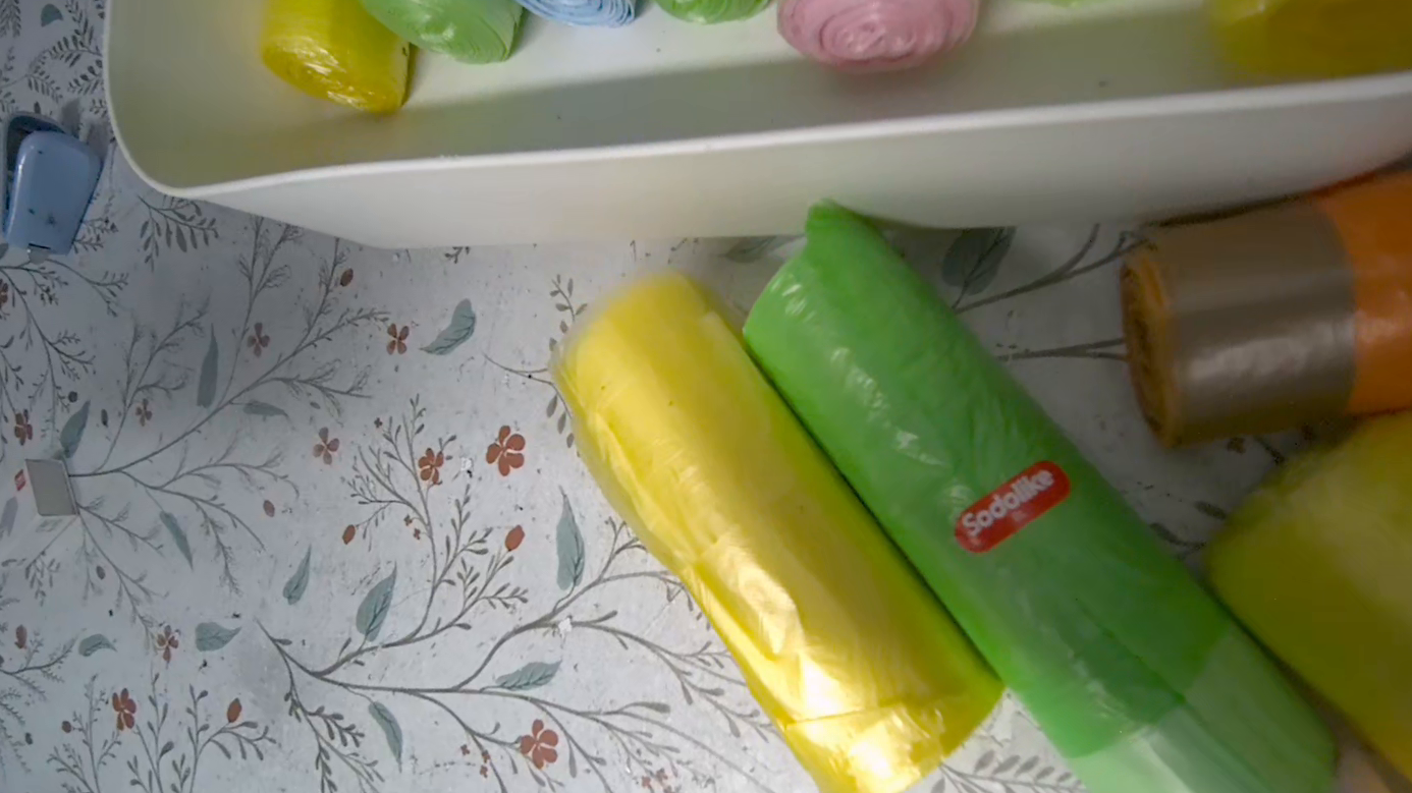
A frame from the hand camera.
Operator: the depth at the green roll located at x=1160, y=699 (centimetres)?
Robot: roughly 13.1 cm
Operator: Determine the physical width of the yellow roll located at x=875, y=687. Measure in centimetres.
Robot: roughly 4.5 cm
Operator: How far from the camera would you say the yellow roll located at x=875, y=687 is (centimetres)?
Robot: roughly 14.8 cm
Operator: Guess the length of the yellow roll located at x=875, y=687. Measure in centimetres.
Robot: roughly 12.7 cm
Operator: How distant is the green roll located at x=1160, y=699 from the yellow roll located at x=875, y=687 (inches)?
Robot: roughly 2.2 in
